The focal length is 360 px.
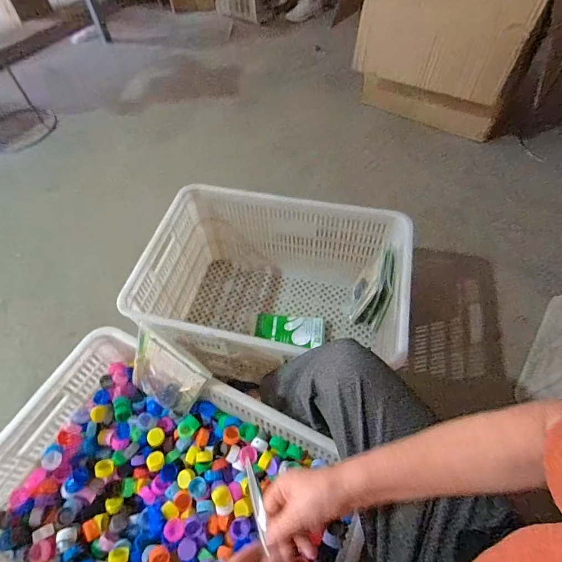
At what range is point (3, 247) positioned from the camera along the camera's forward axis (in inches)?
50.02

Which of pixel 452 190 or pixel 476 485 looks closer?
pixel 476 485

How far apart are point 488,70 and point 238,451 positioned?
59.03 inches

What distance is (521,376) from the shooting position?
3.109ft

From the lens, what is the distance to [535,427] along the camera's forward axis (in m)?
0.344

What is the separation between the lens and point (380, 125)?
1.654m

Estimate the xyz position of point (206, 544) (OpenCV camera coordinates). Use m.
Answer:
(-0.133, 0.467, 0.636)

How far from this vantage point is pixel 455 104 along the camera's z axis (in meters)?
1.500

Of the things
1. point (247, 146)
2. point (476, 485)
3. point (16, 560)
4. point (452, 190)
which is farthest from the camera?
point (247, 146)

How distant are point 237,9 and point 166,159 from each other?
1490 mm

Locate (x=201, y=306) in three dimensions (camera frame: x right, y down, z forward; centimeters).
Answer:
(-24.9, 8.0, 111.8)

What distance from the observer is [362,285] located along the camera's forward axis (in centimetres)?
102.5

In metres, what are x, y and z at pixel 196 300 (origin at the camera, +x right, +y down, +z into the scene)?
(-0.267, 0.060, 1.134)

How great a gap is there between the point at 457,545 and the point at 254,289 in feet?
2.751

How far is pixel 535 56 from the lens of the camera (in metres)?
1.388

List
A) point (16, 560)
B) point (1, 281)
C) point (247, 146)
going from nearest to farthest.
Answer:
point (16, 560) < point (1, 281) < point (247, 146)

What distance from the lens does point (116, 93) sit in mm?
1966

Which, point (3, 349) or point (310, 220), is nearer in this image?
point (310, 220)

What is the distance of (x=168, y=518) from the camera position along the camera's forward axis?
659mm

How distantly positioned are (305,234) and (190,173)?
2.316 ft

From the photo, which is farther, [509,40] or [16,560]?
[509,40]

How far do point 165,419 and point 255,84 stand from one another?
5.845 ft

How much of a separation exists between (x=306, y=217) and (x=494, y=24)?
96.2cm
